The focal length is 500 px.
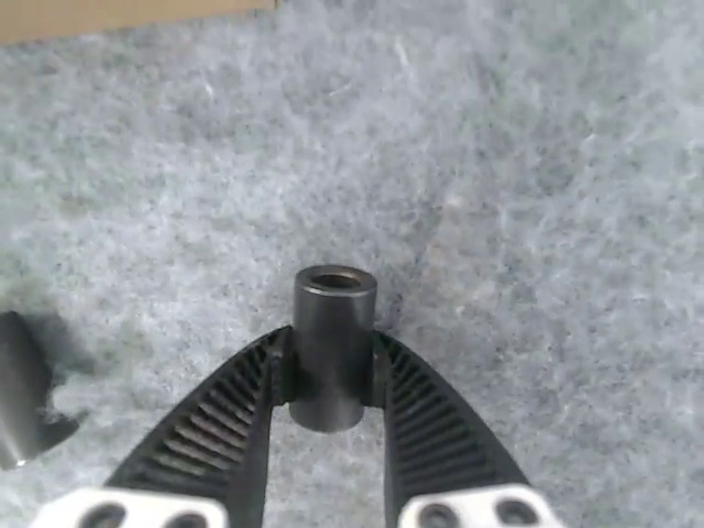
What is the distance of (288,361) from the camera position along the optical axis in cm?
11.6

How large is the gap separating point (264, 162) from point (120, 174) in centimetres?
3.6

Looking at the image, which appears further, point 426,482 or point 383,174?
point 383,174

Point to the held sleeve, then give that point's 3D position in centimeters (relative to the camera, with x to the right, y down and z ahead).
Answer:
(334,347), at (-0.3, 1.9, 11.0)

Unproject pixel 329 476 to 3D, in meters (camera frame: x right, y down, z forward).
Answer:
(-0.005, 0.059, 0.136)

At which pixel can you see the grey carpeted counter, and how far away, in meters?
(529, 165), 0.123 meters

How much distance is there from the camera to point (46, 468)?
5.36 inches

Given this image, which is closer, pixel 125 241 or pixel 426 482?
pixel 426 482

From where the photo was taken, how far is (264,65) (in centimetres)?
12.0

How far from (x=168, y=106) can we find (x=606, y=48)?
0.347ft

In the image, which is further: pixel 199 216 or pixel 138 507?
pixel 199 216

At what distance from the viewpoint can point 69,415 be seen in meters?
0.13

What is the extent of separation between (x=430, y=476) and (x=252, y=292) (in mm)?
65

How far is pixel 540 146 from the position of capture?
0.12 m

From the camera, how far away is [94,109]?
4.81 inches

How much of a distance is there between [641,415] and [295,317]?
0.10 m

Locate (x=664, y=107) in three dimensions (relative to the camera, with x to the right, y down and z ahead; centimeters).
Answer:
(7.7, -3.7, 12.1)

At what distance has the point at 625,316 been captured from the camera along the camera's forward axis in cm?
12.9

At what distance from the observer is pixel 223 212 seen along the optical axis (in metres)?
0.13
